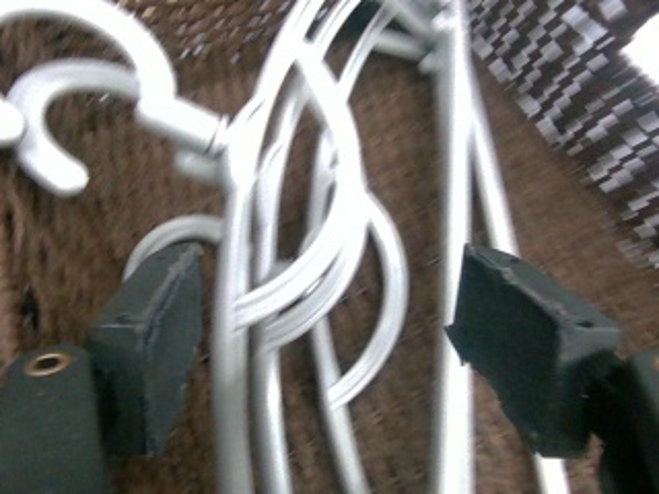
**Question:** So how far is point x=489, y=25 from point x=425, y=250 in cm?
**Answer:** Approx. 15.4 cm

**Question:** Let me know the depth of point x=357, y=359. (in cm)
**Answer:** Approx. 22.0 cm

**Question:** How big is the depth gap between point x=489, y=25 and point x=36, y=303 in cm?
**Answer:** Approx. 18.0 cm

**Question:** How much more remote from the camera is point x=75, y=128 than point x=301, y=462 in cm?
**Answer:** Approx. 3.4 cm

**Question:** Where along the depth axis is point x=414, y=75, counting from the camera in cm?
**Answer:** Approx. 28.9 cm

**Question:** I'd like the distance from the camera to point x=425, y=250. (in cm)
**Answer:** Approx. 24.2 cm

